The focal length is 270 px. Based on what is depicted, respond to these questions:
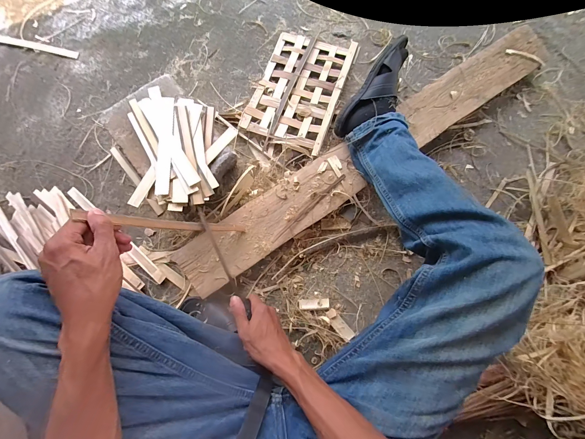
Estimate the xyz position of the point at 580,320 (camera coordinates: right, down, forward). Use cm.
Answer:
(56.2, 19.6, 51.7)

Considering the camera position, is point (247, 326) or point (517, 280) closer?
point (517, 280)

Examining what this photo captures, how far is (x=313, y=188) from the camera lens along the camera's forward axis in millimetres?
628

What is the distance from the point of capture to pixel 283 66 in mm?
750

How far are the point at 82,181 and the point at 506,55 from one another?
1.152m

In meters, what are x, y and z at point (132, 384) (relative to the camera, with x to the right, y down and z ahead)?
(-0.189, 0.196, 0.314)

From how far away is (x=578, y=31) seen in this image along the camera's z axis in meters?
0.767

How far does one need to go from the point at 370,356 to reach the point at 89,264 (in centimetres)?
37.9

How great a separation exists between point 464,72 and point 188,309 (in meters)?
0.901

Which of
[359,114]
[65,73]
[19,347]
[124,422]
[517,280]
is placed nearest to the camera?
[19,347]

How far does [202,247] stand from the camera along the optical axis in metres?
0.599

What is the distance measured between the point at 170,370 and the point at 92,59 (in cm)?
88.1

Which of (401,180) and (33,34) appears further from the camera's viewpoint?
(33,34)

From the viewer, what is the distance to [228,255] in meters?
0.600

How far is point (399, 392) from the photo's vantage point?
358 mm

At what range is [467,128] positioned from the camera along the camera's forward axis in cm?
71.2

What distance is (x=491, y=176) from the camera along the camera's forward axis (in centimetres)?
68.6

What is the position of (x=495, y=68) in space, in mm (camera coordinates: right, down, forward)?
(524, -389, 685)

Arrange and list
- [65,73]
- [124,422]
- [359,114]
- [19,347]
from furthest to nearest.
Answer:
1. [65,73]
2. [359,114]
3. [124,422]
4. [19,347]

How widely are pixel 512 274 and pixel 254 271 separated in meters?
0.484

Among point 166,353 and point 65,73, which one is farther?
point 65,73

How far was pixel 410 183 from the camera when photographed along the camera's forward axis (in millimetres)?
490

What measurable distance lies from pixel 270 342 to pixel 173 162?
1.315ft
